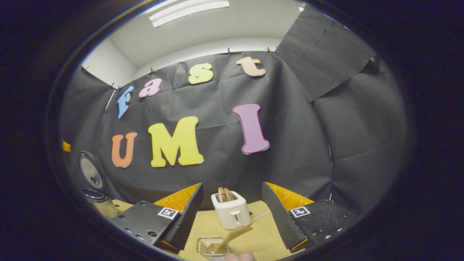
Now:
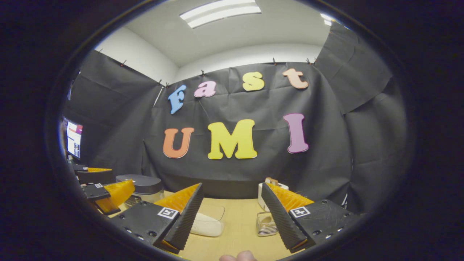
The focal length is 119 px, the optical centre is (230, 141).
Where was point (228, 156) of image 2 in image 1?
[171, 162]
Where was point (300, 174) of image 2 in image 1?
[264, 178]
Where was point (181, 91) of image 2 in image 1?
[128, 93]
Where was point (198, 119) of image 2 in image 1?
[141, 122]
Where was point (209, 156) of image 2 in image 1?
[152, 164]
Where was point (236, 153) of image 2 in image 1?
[179, 158]
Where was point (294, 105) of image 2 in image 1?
[247, 95]
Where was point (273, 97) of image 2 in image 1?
[223, 88]
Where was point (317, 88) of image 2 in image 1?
[277, 75]
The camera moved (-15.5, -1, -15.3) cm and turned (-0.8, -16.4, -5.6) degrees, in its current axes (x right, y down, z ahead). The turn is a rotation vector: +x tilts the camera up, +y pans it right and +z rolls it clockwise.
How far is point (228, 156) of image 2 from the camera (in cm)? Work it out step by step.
In image 1: (171, 162)
Lens distortion: too large to triangulate
Depth by eye ≈ 84.7 cm
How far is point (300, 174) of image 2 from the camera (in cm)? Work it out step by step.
In image 1: (264, 178)
Lens distortion: too large to triangulate
Depth by eye ≈ 69.0 cm
